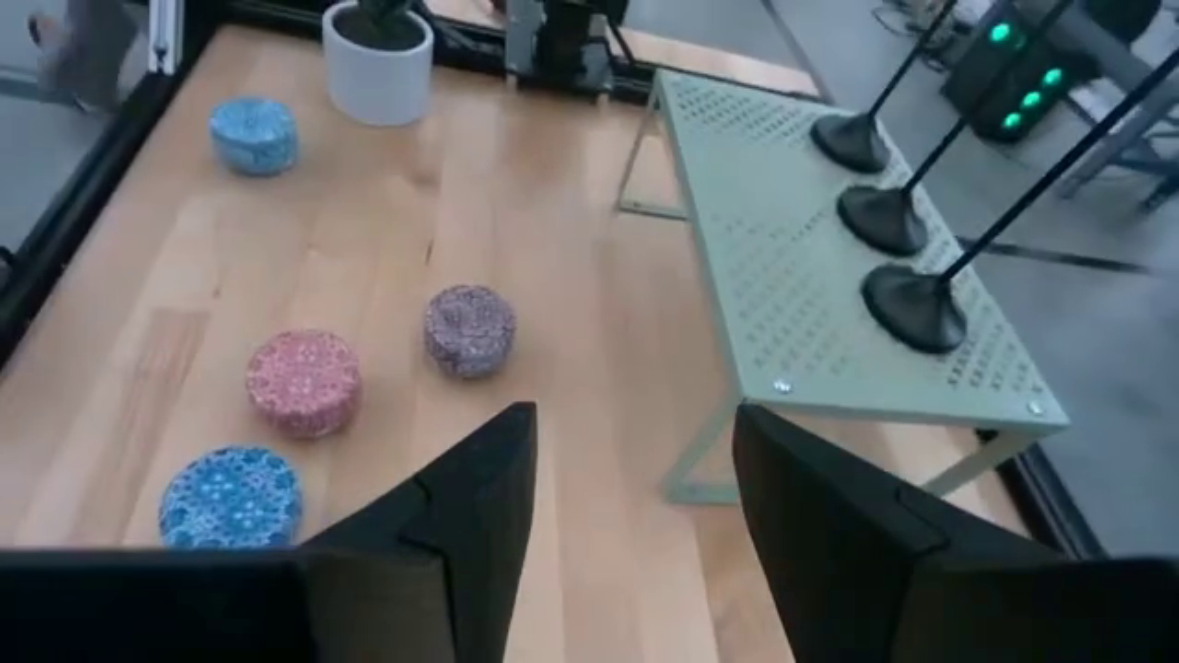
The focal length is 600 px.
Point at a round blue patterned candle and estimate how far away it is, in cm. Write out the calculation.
Position in the image: (251, 122)
Edge pixels: (254, 98), (254, 174)
Apparent size = 174 - 98 = 76 px
Real size ≈ 6.2 cm
Distance = focal length · real size / apparent size = 600 · 6.2 / 76 = 48.9 cm
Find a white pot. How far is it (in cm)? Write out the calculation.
Position in the image: (378, 80)
Edge pixels: (326, 63), (430, 63)
Apparent size = 430 - 326 = 104 px
Real size ≈ 9.1 cm
Distance = focal length · real size / apparent size = 600 · 9.1 / 104 = 52.5 cm
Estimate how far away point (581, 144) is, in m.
0.633
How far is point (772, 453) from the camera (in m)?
0.088
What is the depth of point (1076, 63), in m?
2.736
